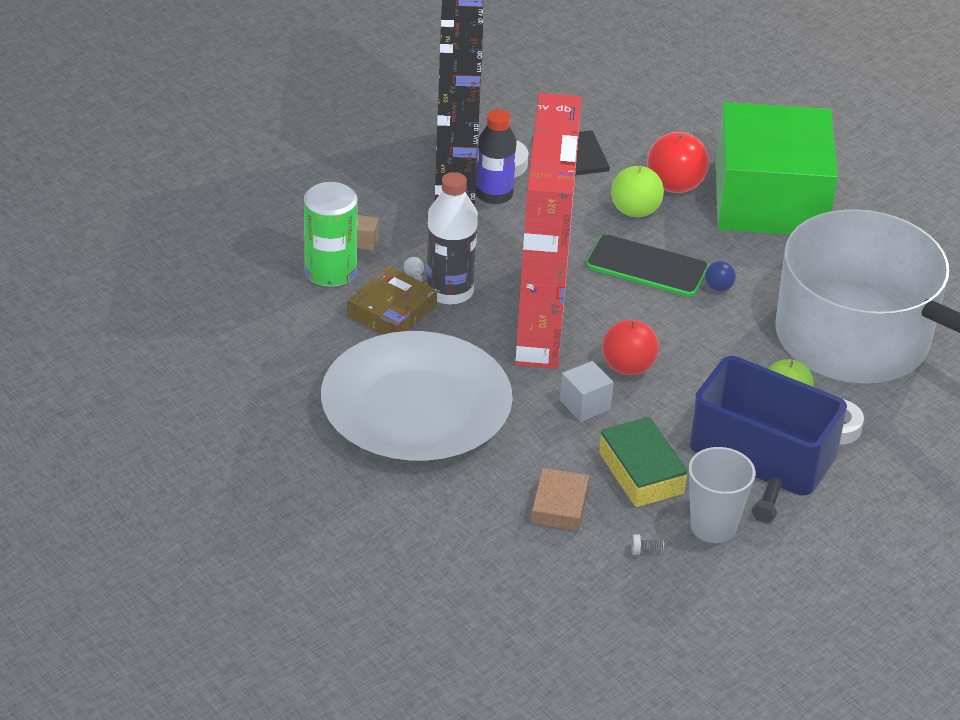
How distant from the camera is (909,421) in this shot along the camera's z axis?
281.3cm

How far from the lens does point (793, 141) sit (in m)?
3.059

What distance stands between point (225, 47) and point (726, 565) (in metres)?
1.175

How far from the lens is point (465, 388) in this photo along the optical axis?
9.243 ft

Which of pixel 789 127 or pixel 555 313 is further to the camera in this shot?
pixel 789 127

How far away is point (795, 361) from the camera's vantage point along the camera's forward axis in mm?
2804

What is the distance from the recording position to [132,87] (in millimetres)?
3260

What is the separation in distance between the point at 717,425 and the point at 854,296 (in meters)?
0.367

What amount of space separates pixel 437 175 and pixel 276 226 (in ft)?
0.727

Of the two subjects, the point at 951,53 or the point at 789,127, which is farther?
the point at 951,53

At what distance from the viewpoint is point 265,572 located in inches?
101.82

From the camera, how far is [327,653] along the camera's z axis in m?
2.502

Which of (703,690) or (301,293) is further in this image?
(301,293)

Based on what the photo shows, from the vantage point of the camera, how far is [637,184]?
304.4 cm

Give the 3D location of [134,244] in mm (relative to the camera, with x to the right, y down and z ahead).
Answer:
(-442, -148, 3003)

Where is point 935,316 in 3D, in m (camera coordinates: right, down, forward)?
(0.542, -0.052, 2.790)

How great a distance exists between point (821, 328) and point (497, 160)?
500 mm
